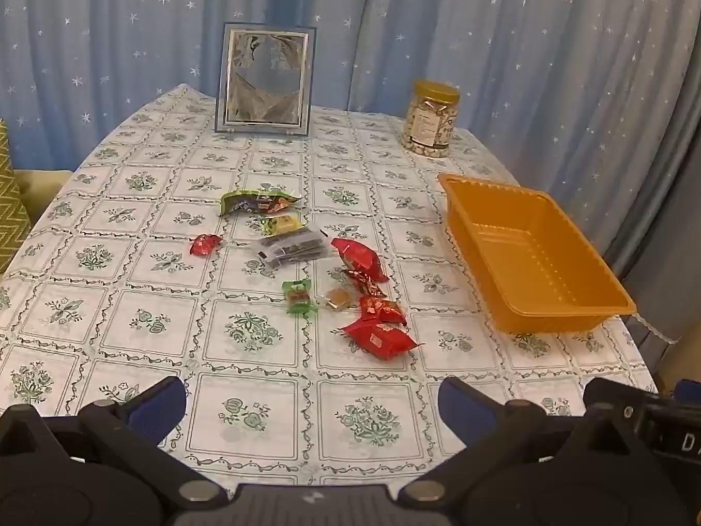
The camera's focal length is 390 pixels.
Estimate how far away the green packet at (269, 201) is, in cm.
51.0
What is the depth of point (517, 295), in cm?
44.6
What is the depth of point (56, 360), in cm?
29.7
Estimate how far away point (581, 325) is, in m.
0.382
